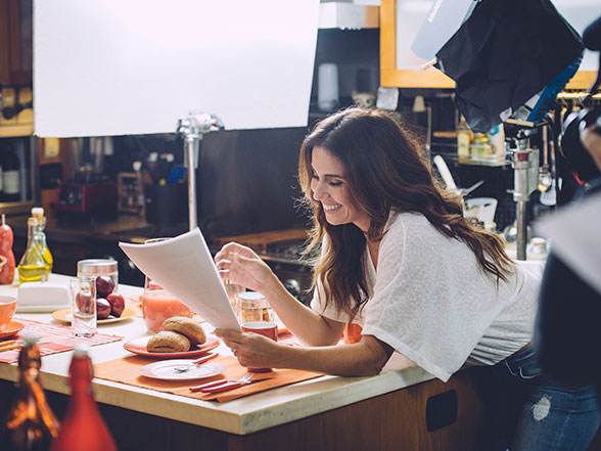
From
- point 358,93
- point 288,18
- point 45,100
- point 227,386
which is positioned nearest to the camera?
point 227,386

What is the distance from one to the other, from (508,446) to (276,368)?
2.28 feet

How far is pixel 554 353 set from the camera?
3.88 feet

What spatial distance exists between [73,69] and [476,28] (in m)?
1.23

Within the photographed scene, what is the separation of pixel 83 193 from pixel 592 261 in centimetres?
456

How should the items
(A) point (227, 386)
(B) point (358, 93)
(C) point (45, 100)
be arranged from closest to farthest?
(A) point (227, 386) → (C) point (45, 100) → (B) point (358, 93)

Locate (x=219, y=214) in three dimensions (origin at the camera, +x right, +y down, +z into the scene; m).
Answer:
(-0.43, -0.06, 4.69)

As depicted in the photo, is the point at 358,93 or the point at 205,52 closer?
the point at 205,52

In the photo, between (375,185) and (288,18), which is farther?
(288,18)

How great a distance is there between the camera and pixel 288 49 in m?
3.05

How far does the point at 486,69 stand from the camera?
280 cm

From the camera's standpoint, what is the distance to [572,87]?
3.33 m

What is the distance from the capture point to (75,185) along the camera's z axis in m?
5.33

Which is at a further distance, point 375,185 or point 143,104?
point 143,104

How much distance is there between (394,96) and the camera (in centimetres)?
421

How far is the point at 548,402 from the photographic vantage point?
2109 millimetres

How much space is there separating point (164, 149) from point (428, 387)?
365cm

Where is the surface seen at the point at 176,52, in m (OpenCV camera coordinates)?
(-0.38, -0.53, 2.71)

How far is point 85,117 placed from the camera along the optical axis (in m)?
2.51

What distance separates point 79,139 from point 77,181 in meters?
0.55

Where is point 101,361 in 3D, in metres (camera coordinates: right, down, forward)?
(-0.47, 0.32, 2.10)

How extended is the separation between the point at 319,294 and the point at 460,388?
1.47 ft

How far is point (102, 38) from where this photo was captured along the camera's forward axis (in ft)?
8.29
